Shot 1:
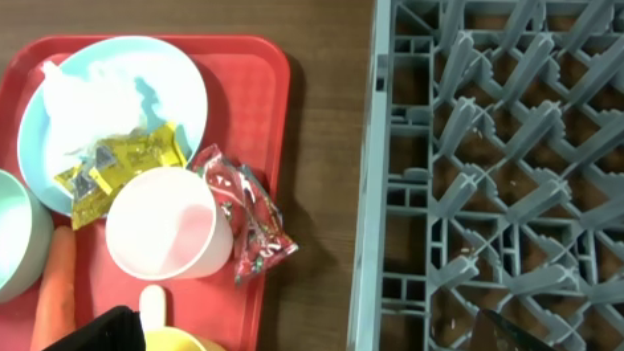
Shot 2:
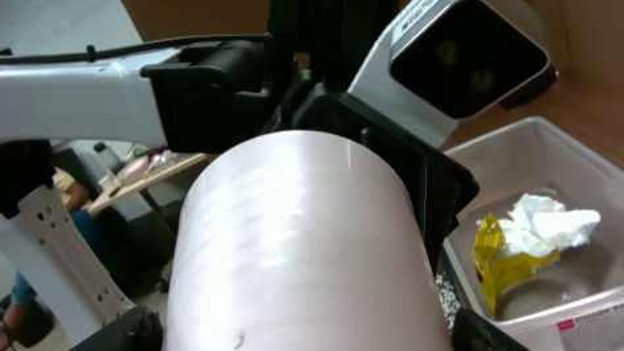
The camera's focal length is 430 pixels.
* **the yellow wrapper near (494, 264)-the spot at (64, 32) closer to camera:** the yellow wrapper near (494, 264)
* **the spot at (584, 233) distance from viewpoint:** 45.3cm
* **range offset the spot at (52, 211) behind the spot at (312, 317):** 32.2cm
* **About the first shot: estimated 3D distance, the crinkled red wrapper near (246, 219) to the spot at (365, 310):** 12.5cm
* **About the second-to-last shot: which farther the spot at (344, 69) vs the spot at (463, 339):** the spot at (344, 69)
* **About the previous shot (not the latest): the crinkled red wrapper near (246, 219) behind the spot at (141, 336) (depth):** 22.9cm
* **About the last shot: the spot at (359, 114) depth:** 16.8cm
